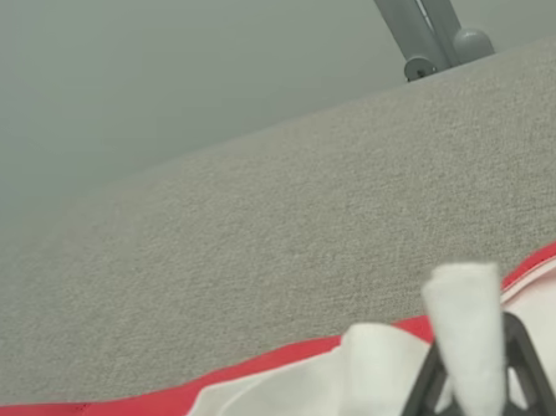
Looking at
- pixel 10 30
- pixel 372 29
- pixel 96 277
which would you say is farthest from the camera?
pixel 10 30

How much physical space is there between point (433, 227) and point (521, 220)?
0.04m

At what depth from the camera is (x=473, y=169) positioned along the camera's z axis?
256mm

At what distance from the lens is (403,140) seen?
303mm

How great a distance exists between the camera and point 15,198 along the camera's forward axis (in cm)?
100.3

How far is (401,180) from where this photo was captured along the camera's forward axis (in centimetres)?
28.1

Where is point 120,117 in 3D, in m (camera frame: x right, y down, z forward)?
(-0.179, -0.105, 0.825)

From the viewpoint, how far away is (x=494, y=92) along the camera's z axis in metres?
0.29

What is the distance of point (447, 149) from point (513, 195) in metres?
0.06

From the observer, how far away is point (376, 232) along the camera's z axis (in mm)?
264

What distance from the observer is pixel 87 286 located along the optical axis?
0.38m

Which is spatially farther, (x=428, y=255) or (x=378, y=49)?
(x=378, y=49)

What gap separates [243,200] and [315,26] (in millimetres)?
354

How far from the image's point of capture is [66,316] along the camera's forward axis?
14.63 inches

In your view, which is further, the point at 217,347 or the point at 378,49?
the point at 378,49

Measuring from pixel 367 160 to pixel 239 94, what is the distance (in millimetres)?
455

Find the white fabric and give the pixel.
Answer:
(468, 304)

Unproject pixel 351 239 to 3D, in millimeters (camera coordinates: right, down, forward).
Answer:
(31, 13, 270)
